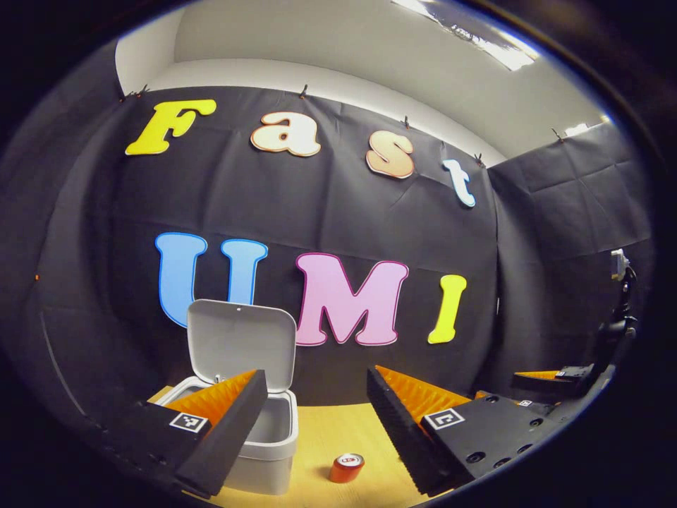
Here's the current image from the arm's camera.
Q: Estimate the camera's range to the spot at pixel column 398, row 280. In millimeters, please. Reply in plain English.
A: The spot at pixel column 398, row 280 has a depth from the camera of 697 mm.
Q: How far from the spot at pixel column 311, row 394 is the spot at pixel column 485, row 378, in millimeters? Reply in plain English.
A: In the real scene, the spot at pixel column 485, row 378 and the spot at pixel column 311, row 394 are separated by 862 mm, point to point.
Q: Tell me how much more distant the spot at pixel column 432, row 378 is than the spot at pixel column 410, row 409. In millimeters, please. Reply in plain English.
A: Seen from the camera, the spot at pixel column 432, row 378 lies further off than the spot at pixel column 410, row 409 by about 652 mm.
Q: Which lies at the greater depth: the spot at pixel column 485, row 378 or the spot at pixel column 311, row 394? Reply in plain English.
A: Of the two, the spot at pixel column 485, row 378 and the spot at pixel column 311, row 394, the farther is the spot at pixel column 485, row 378.
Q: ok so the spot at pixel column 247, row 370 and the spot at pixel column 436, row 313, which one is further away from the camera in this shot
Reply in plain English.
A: Between the spot at pixel column 247, row 370 and the spot at pixel column 436, row 313, the more distant from the lens is the spot at pixel column 436, row 313.
